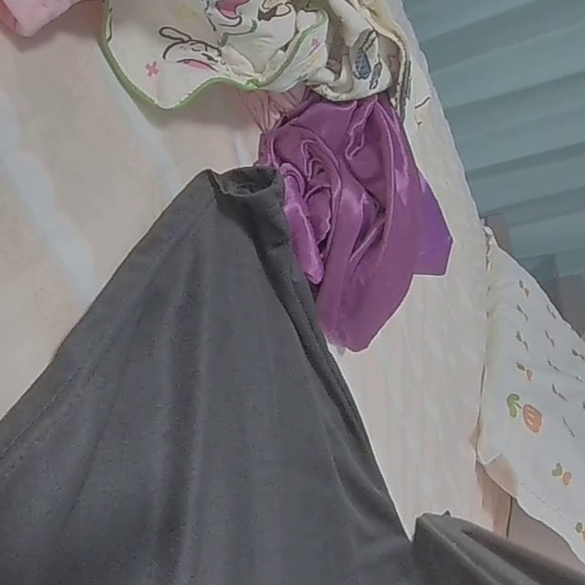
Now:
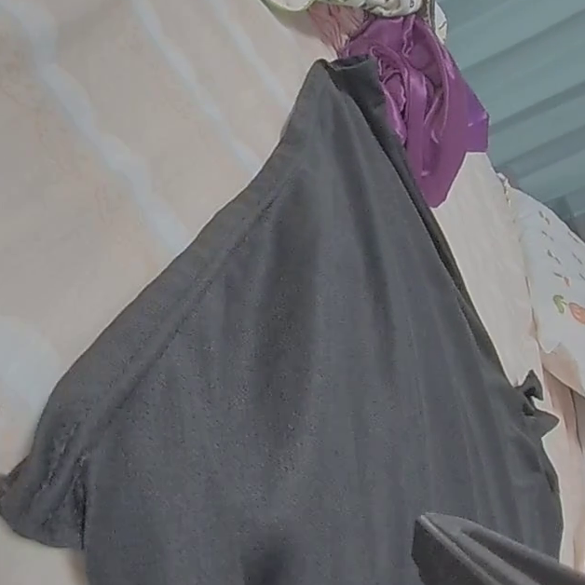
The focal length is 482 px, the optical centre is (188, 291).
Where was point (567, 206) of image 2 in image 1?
[555, 266]
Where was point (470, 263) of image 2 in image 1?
[401, 389]
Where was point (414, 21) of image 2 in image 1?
[373, 109]
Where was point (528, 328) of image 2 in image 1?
[469, 435]
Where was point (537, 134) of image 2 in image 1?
[537, 185]
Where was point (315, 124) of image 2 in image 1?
[135, 314]
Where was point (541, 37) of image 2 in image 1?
[561, 85]
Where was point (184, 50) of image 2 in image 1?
out of view
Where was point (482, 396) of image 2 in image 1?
out of view
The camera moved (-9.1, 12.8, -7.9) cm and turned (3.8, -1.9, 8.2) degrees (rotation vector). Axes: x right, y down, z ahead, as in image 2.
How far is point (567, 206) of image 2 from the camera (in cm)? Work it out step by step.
Match in image 1: (555, 266)
Lens distortion: too large to triangulate
Estimated depth ≈ 137.5 cm
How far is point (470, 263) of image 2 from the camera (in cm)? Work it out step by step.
Match in image 1: (401, 389)
Lens distortion: too large to triangulate
Estimated depth ≈ 51.6 cm
